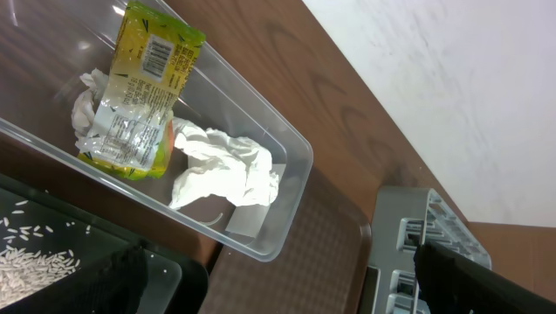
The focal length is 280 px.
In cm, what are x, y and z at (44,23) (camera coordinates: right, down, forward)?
(-19.7, -11.3, 23.8)

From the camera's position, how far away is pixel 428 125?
2.103 ft

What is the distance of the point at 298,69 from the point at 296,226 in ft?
0.81

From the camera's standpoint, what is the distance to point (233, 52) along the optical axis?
373mm

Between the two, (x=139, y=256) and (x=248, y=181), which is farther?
(x=248, y=181)

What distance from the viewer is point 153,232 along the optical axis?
0.945 ft

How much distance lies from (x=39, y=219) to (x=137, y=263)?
197 mm

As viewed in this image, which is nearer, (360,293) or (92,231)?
(92,231)

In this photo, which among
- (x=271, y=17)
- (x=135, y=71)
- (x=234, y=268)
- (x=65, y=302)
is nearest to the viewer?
(x=65, y=302)

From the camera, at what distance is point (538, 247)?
846 mm

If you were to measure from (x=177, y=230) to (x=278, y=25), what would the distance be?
0.32 metres

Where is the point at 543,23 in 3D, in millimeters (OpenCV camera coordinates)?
(367, -185, 387)

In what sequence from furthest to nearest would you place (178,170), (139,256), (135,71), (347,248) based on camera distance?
(347,248), (178,170), (135,71), (139,256)

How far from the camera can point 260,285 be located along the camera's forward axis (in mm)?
369

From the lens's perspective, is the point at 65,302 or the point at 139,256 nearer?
the point at 65,302

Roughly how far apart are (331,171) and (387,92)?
9.24 inches

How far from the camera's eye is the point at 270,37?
418 millimetres

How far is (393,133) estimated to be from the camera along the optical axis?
2.170ft

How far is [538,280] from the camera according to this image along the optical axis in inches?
31.85

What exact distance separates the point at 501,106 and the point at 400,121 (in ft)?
0.62

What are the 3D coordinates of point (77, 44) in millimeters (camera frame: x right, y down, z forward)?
(-180, -101, 252)

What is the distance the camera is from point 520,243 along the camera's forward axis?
879 millimetres

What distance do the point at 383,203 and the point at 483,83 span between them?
282 millimetres
